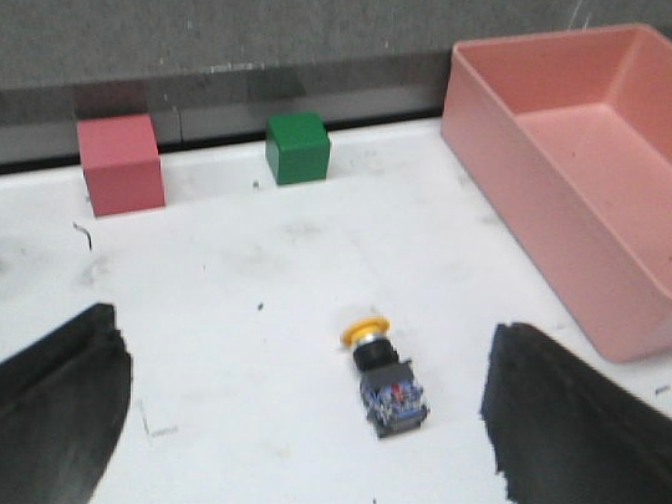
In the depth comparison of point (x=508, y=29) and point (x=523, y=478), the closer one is point (x=523, y=478).
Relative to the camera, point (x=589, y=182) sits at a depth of 61 centimetres.
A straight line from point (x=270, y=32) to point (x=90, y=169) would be 21 centimetres long.
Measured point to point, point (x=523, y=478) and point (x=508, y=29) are 60 centimetres apart.
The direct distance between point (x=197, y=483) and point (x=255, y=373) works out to 8 centimetres.
